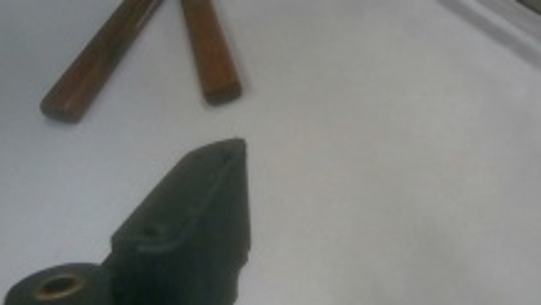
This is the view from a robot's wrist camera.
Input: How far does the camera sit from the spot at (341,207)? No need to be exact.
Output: 19cm
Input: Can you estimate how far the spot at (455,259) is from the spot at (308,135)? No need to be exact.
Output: 8cm
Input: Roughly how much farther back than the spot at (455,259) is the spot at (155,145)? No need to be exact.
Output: 6cm
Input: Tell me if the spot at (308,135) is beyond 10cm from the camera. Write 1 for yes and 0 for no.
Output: 1
